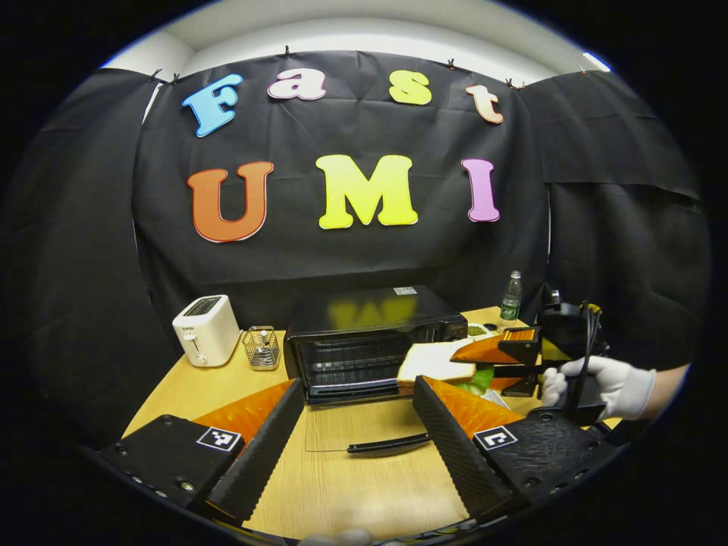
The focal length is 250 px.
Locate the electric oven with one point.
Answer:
(371, 341)

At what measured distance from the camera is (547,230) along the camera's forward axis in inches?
33.14

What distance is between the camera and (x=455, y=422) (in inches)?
3.24

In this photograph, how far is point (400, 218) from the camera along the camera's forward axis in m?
0.76

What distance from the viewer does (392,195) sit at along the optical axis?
0.75m

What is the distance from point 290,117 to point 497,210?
83.6 centimetres

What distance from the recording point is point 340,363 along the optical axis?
0.47 meters

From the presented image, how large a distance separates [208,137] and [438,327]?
93.4cm

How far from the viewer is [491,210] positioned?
789 mm

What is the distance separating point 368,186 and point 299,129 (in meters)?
0.33

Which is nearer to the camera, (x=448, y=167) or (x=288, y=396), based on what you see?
(x=288, y=396)

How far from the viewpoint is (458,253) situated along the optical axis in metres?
0.80

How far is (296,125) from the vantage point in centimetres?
64.3

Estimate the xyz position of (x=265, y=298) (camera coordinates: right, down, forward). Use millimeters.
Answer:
(-308, 89, 711)

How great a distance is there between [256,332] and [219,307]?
12.5 centimetres

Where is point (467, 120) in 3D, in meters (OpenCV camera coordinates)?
(0.413, -0.694, 0.715)

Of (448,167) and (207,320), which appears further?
(448,167)
